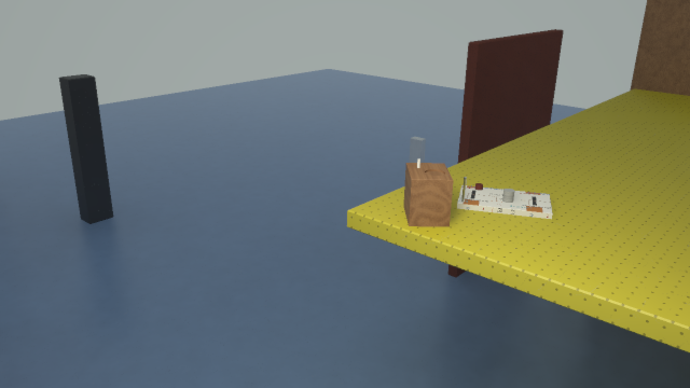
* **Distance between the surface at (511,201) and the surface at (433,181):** 6.6 inches
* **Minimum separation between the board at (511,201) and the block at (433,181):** 0.9 inches
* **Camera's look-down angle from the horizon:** 21°
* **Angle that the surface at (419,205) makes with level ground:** 90°
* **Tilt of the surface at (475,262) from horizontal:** 89°
